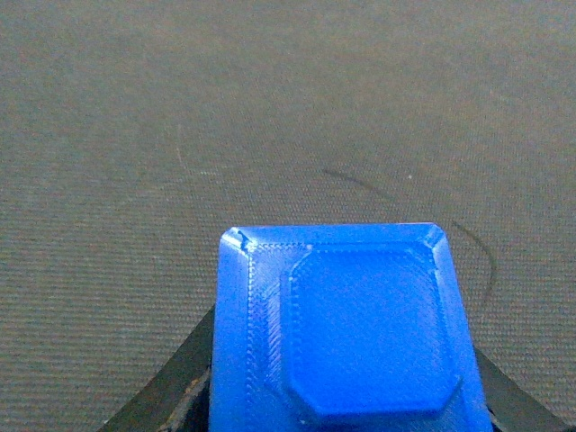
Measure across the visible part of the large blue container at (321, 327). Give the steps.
Real size: about 4.5 cm
Edge pixels: (215, 327), (467, 327)
Size in pixels = 467 - 215 = 252 px
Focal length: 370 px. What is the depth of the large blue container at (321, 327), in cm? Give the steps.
Distance from the camera = focal length * real size / size in pixels = 370 * 4.5 / 252 = 6.6 cm
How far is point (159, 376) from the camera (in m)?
0.07
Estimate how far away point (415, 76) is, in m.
0.25
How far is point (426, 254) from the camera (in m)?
0.07
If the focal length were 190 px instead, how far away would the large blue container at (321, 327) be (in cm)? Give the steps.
Distance from the camera = focal length * real size / size in pixels = 190 * 4.5 / 252 = 3.4 cm
